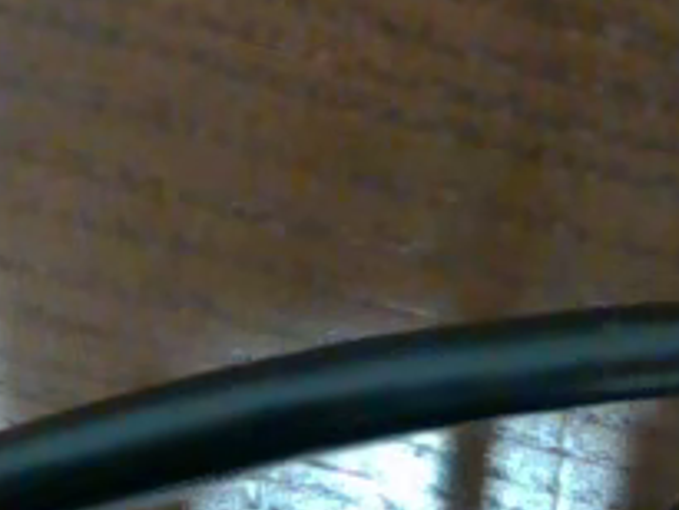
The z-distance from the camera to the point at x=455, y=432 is eight centimetres.
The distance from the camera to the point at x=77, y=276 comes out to eight centimetres.
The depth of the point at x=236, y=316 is eight centimetres.
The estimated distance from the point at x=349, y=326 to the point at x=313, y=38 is two centimetres.
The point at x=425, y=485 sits nine centimetres from the camera.
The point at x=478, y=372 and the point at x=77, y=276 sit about four centimetres from each other.
